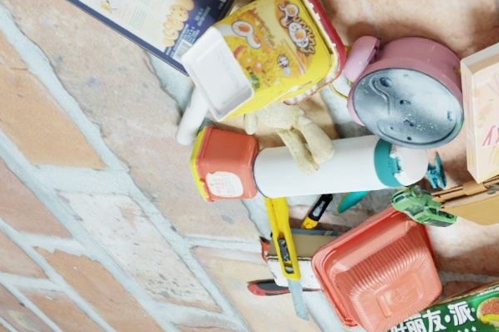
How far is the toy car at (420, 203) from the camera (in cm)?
95.2
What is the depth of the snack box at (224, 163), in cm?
101.3
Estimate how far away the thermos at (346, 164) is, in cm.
93.2
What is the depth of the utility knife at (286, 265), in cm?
107.5
